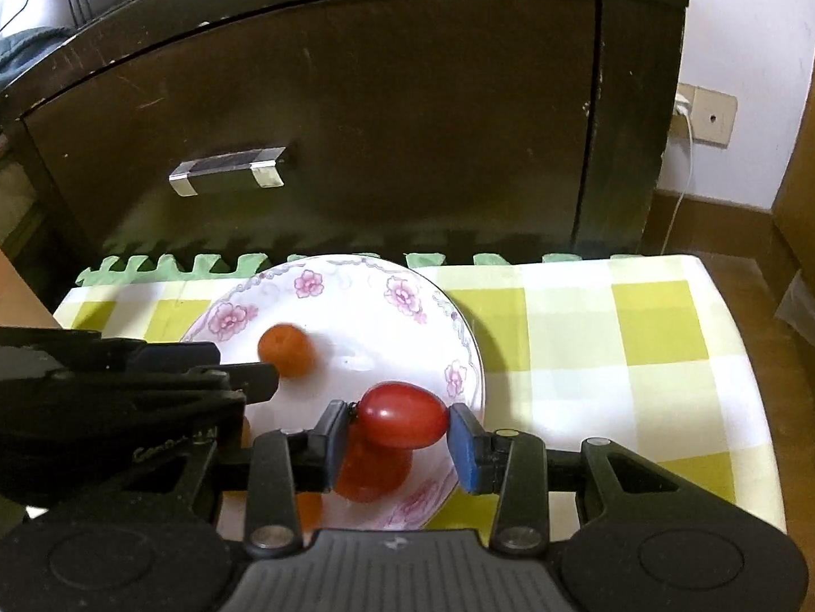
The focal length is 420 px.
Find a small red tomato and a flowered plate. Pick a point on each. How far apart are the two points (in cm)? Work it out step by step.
Small red tomato: pixel (399, 415), depth ≈ 13.5 cm
Flowered plate: pixel (377, 320), depth ≈ 24.7 cm
Difference in the image plane ≈ 3.1 cm
Depth difference = 24.7 - 13.5 = 11.2 cm
Straight-line distance = √(difference in the image plane² + depth difference²) = √(3.1² + 11.2²) = 11.6 cm
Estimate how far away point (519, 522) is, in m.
0.06
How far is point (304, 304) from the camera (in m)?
0.26
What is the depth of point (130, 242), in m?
0.34
